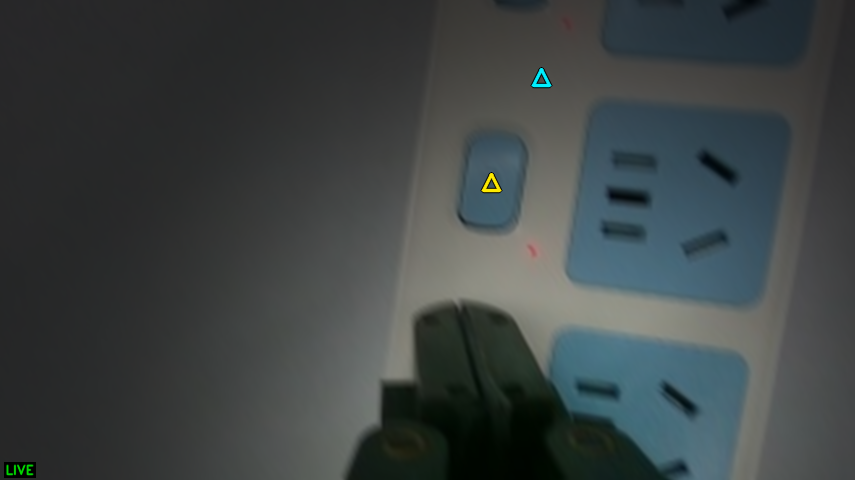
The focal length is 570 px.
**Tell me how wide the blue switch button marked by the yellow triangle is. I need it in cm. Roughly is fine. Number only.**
1

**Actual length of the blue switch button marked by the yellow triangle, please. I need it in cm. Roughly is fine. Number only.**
2

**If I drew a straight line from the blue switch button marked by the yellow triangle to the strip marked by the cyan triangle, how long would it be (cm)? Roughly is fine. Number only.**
2

